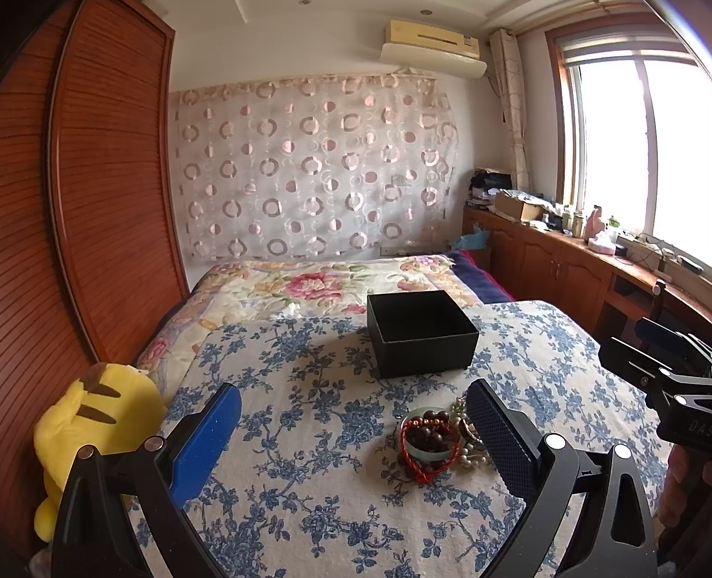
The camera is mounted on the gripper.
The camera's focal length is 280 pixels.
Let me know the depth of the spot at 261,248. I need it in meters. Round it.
2.17 meters.
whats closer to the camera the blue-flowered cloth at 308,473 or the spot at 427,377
The blue-flowered cloth at 308,473.
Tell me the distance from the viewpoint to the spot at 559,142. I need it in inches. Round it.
57 inches.
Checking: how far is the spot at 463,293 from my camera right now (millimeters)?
1225 millimeters.
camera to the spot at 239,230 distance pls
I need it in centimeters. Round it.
208 centimeters.
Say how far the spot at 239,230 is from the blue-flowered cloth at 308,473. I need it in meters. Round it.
2.17 meters.
